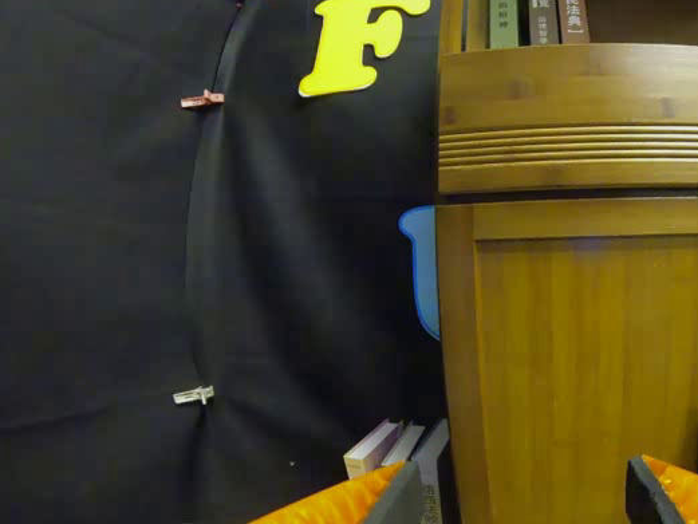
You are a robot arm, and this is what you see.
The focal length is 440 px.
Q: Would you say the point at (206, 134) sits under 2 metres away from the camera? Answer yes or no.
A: yes
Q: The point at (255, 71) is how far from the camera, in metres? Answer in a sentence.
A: The point at (255, 71) is at a depth of 0.980 metres.
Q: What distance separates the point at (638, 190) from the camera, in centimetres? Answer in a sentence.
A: In this image, the depth of the point at (638, 190) is roughly 27.5 centimetres.
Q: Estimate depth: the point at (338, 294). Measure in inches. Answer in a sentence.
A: The camera sees the point at (338, 294) at a depth of 35.2 inches.
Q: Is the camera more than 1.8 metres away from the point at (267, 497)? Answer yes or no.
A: no
